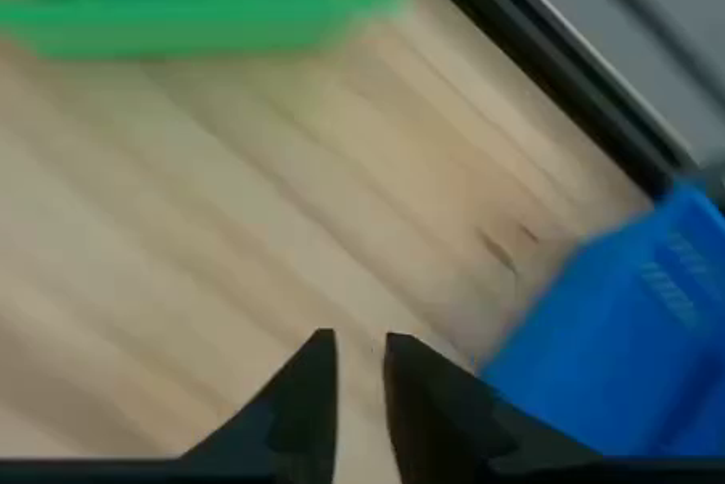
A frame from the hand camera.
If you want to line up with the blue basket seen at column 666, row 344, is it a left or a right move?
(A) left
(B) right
(B) right
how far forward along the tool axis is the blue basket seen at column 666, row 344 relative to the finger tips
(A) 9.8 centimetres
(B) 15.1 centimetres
(B) 15.1 centimetres
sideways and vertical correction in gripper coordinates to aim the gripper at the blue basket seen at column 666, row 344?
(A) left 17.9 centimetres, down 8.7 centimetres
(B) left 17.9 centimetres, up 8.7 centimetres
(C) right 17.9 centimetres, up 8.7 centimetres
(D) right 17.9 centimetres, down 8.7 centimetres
(D) right 17.9 centimetres, down 8.7 centimetres
